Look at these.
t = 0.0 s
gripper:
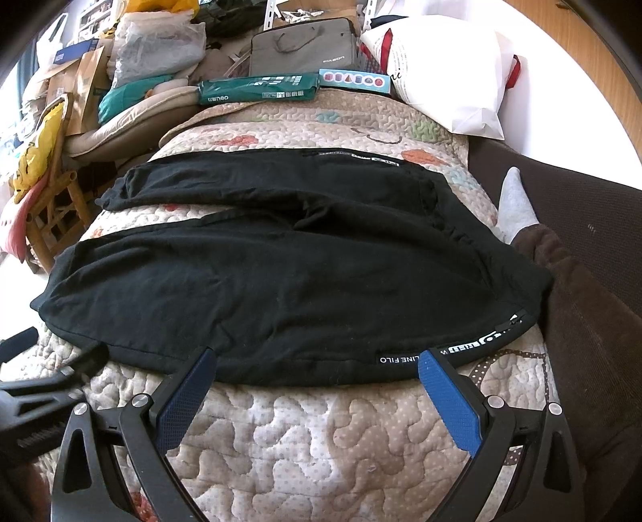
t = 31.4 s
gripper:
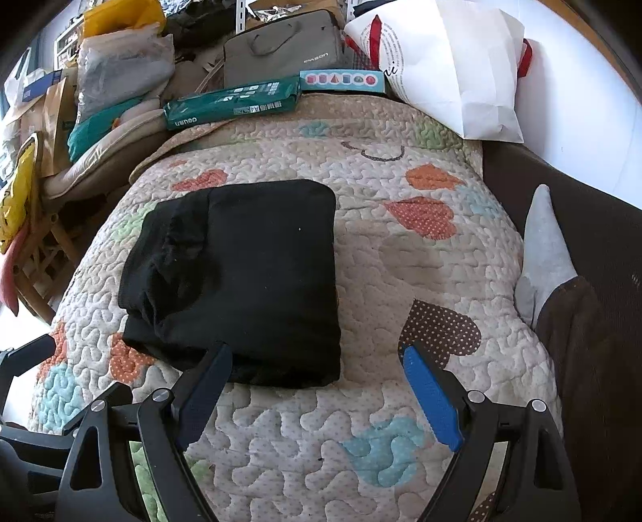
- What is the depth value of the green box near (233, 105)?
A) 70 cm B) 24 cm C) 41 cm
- C) 41 cm
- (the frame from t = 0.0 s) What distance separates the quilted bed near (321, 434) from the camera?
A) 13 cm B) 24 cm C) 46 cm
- A) 13 cm
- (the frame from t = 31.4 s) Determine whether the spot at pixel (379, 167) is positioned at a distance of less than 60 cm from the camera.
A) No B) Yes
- B) Yes
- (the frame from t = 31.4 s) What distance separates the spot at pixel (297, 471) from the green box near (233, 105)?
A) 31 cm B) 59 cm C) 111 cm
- B) 59 cm
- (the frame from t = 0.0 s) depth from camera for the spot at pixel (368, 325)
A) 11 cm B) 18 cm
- B) 18 cm
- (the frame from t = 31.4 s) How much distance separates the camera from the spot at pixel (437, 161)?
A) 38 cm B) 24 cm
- A) 38 cm
